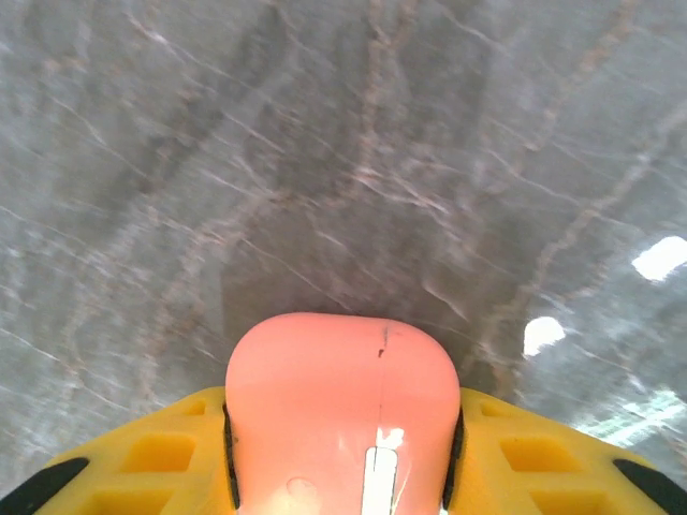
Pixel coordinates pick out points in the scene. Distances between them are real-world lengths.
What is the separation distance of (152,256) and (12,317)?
0.134 feet

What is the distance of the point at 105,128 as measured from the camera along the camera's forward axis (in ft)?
0.252

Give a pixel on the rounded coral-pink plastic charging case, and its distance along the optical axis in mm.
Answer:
(341, 398), 74 mm

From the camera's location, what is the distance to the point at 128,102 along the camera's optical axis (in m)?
0.075

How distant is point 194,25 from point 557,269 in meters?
0.078

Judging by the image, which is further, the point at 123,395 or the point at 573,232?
the point at 123,395

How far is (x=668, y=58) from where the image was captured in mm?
65

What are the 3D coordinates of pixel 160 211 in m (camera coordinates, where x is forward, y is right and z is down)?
(0.083, -0.037, -0.008)

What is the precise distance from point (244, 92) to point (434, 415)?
0.214ft

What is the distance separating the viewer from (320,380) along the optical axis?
0.075 meters

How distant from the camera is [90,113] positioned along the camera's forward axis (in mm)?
76

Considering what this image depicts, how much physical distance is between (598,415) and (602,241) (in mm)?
42

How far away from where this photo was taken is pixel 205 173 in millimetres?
79

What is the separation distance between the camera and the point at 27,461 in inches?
4.55

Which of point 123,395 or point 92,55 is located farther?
point 123,395

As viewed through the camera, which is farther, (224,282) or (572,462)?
(224,282)

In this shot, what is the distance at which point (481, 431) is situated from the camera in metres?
0.071

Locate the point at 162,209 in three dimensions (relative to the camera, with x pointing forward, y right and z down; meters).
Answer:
(0.082, -0.036, -0.009)
